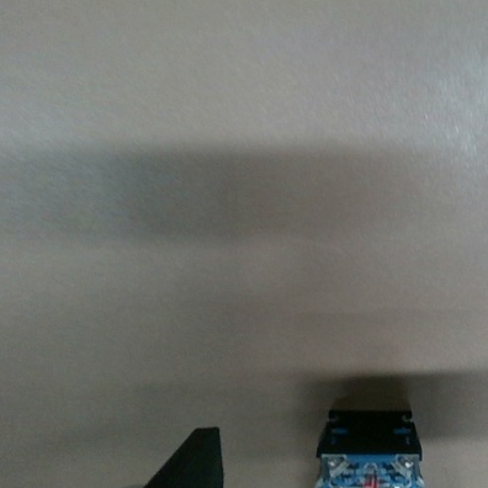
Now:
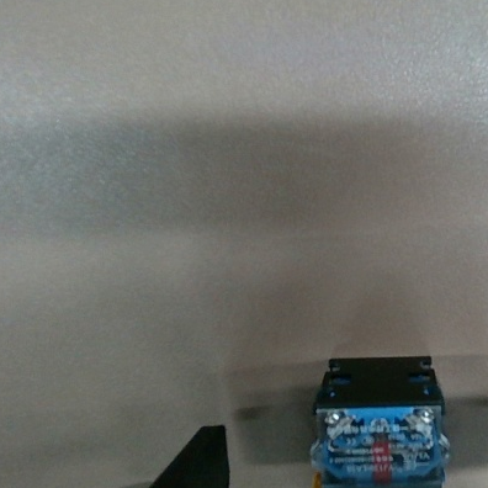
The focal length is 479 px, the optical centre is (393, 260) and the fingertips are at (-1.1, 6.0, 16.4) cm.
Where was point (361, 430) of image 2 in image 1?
[355, 472]
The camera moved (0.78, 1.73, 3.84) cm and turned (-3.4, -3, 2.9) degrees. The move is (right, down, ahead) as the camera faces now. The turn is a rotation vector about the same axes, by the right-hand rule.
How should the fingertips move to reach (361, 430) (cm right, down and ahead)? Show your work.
In image 1: (355, 472)
Lens distortion: small
With the camera's turn undone = (355, 472) rotated by (3.4, 3, -2.9) degrees = (391, 439)
Parallax in x = 391 − 361 = 30 px
Pixels from centre = 391 − 393 = -2 px
Depth = (focal length × move right − pixels from centre × move ahead) ÷ parallax = (479 × 0.78 − (-2) × 3.84) ÷ 30 = (373.62 − (-7.68)) ÷ 30 = 381.3 ÷ 30 = 12.7 cm
Right of the camera = (x − centre x) × depth ÷ focal length = (361 − 393) × 12.7 ÷ 479 = -0.8 cm
Down from the camera = (y − centre y) × depth ÷ focal length = (430 − 260) × 12.7 ÷ 479 = 4.5 cm
From the fingertips = (right, down, depth) − fingertips = (-0.8, 4.5, 12.7) − (-1.1, 6.0, 16.4) = (0.3, -1.5, -3.7) cm
Between the fingers? no
